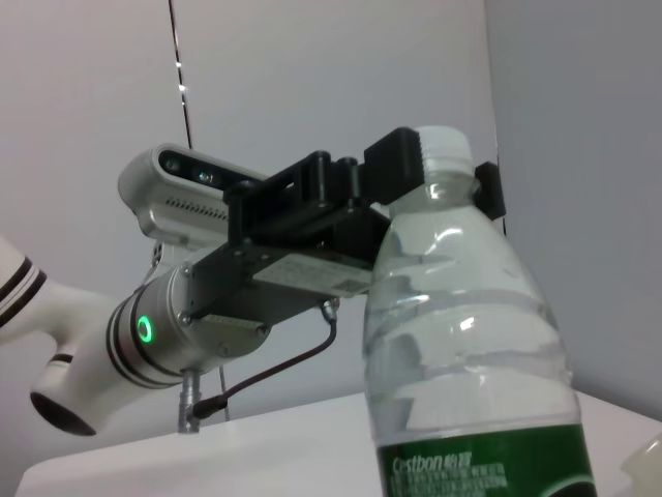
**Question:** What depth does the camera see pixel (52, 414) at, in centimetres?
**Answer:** 38.8 centimetres.

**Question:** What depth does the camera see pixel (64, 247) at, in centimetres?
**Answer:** 68.1 centimetres.

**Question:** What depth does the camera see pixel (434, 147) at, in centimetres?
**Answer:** 18.8 centimetres.

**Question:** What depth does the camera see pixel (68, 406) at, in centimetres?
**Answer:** 37.5 centimetres.

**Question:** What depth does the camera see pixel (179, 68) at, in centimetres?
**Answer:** 70.0 centimetres.

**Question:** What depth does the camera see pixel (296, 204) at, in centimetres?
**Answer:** 19.2 centimetres.

